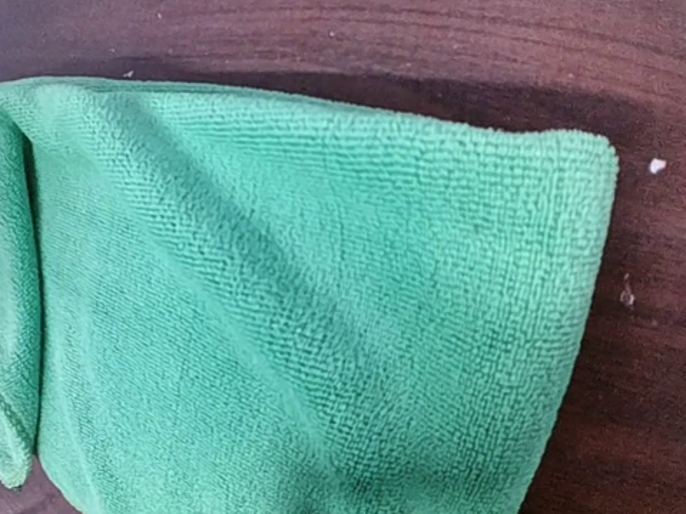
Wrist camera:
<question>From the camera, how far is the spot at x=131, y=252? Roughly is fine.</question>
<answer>About 123 millimeters.</answer>
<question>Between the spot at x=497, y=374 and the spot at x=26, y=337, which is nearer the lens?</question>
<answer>The spot at x=497, y=374.</answer>
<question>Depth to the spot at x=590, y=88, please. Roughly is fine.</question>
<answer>About 86 millimeters.</answer>
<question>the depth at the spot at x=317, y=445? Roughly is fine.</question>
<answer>About 94 millimeters.</answer>
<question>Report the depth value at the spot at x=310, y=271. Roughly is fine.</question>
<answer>About 93 millimeters.</answer>
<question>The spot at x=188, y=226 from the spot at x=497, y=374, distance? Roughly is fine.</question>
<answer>About 69 millimeters.</answer>
